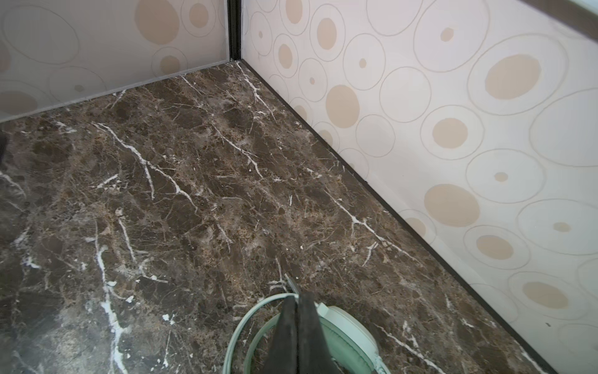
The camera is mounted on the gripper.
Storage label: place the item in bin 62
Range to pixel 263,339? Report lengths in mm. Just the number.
345

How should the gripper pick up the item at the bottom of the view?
Grip its curved band gently, without squeezing hard

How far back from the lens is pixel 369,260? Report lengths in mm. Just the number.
459

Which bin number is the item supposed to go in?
Bin 62

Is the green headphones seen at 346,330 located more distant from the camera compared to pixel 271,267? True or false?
False.

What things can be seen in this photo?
Brown marble-look surface, circle-patterned panels, pale green curved object, dark gripper

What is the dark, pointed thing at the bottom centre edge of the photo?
It looks like the gripper's own fingers.

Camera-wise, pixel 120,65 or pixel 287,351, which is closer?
pixel 287,351

